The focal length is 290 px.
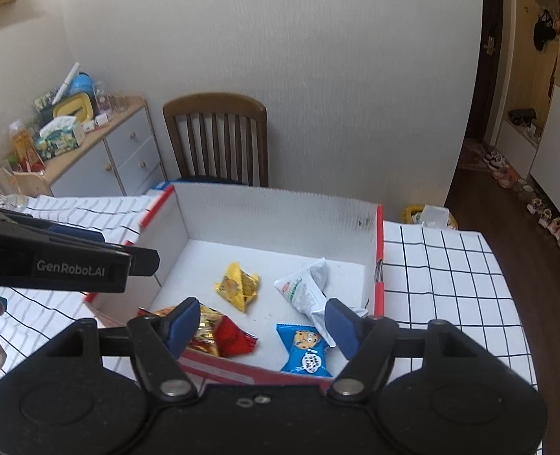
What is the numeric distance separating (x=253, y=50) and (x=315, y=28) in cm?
22.6

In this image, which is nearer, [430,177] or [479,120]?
[430,177]

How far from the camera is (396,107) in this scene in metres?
0.936

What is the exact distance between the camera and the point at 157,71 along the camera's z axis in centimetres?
93.3

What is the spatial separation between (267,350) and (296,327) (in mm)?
44

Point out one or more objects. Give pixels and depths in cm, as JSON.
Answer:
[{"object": "box", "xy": [278, 213], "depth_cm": 37.0}]

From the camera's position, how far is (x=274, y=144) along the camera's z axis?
110.4 centimetres

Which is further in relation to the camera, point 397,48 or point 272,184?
point 272,184

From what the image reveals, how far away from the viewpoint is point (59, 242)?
0.339 ft

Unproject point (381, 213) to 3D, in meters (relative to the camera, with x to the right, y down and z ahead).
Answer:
(0.114, -0.016, 0.317)

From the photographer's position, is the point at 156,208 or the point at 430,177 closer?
the point at 156,208

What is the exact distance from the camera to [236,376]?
0.230 metres

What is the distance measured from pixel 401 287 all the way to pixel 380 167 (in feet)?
2.774

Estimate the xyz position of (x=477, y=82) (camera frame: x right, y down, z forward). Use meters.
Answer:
(1.826, -1.327, 1.983)

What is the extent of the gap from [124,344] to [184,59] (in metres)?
1.090

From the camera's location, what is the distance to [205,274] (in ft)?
1.287

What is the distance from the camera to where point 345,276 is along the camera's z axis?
0.380 m

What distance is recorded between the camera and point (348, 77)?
891 millimetres
